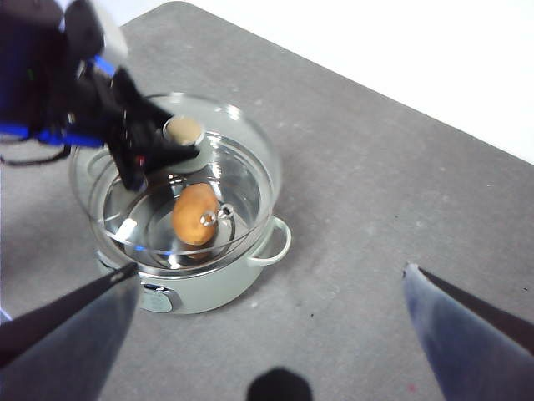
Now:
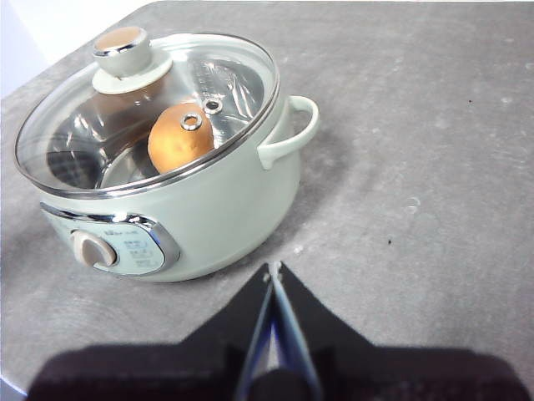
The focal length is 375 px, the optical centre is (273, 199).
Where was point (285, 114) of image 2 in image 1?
[270, 234]
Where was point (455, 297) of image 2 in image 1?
[337, 363]
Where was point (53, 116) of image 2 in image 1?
[106, 177]
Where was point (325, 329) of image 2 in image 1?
on the gripper
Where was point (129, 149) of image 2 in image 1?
[150, 194]
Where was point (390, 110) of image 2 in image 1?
[343, 206]
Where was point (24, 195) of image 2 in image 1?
[53, 197]
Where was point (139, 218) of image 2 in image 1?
[163, 288]
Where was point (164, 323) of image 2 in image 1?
[157, 337]
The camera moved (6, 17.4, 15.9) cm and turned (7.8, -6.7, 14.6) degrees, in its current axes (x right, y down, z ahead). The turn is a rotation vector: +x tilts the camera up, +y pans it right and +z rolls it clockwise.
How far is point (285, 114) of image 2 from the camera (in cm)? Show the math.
Match in image 1: (270, 234)
Lens distortion: small
Without the rotation = (270, 234) rotated by (-7.8, 6.7, -14.6) degrees = (330, 280)
Parallax in y = 280 − 114 = 166 px
Pixels from centre = 280 − 199 = 81 px
Depth = (focal length × move down − pixels from centre × move ahead) ÷ parallax = (375 × 17.4 − 81 × 15.9) ÷ 166 = (6525 − 1287.9) ÷ 166 = 5237.1 ÷ 166 = 31.5 cm
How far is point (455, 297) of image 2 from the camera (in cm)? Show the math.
Match in image 1: (337, 363)
Lens distortion: small
Without the rotation = (337, 363) rotated by (-7.8, 6.7, -14.6) degrees = (440, 404)
Parallax in y = 404 − 297 = 107 px
Pixels from centre = 404 − 199 = 205 px
Depth = (focal length × move down − pixels from centre × move ahead) ÷ parallax = (375 × 17.4 − 205 × 15.9) ÷ 107 = (6525 − 3259.5) ÷ 107 = 3265.5 ÷ 107 = 30.5 cm
